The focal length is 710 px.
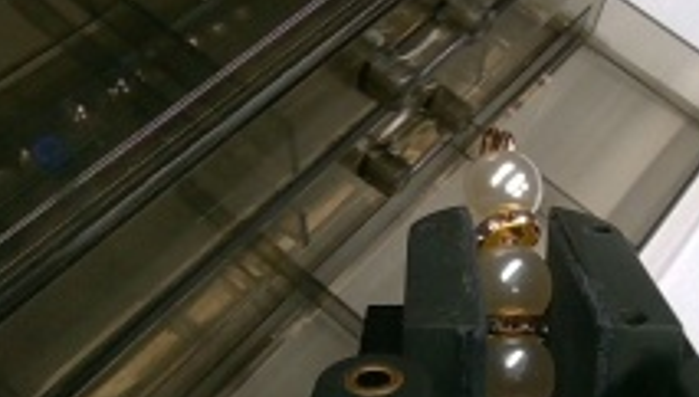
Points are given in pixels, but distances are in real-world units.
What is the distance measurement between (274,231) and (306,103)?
0.04m

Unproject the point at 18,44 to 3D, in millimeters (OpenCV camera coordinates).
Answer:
(-112, -53, 263)

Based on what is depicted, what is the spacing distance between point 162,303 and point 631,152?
17.1 cm

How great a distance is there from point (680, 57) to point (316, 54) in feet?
0.53

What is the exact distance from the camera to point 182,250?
0.14 m

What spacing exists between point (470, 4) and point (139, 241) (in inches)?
3.32

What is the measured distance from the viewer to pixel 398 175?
17.6cm

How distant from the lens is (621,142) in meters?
0.24

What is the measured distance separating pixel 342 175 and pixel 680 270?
12.1 centimetres

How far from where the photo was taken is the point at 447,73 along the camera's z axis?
180 millimetres

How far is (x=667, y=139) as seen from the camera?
244 millimetres

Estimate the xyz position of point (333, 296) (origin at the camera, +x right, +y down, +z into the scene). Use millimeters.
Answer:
(-4, 29, 211)

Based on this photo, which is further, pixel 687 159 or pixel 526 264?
pixel 687 159

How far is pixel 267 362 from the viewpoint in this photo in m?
0.20

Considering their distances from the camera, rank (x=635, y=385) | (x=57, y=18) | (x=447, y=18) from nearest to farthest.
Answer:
1. (x=635, y=385)
2. (x=447, y=18)
3. (x=57, y=18)

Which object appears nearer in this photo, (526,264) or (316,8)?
(526,264)

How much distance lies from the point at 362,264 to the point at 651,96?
0.415 ft

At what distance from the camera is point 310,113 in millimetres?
144

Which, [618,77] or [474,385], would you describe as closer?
[474,385]

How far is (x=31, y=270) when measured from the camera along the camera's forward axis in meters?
0.11

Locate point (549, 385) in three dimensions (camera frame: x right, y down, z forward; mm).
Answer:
(25, 24, 86)

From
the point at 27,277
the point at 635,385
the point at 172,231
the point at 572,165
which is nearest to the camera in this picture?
the point at 635,385

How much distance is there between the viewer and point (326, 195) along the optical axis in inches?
6.77
